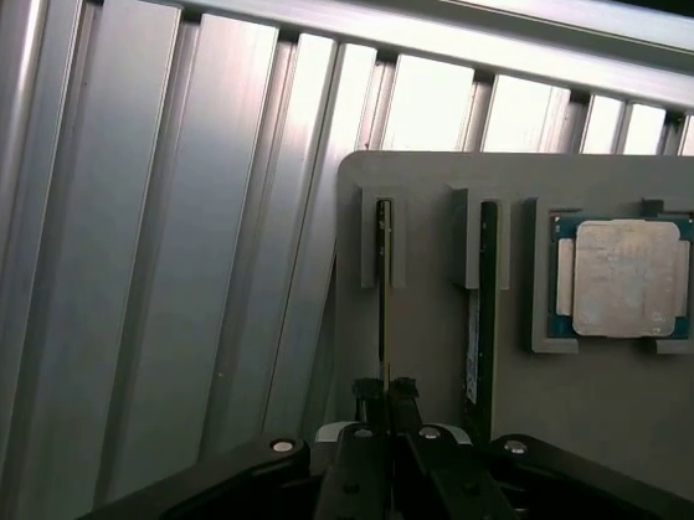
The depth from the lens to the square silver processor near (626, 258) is 7 inches.
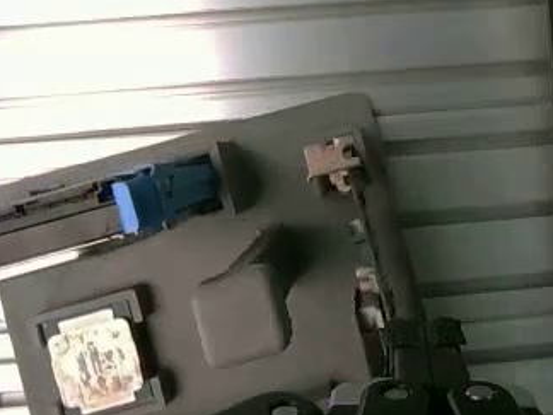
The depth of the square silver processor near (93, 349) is 13 inches.
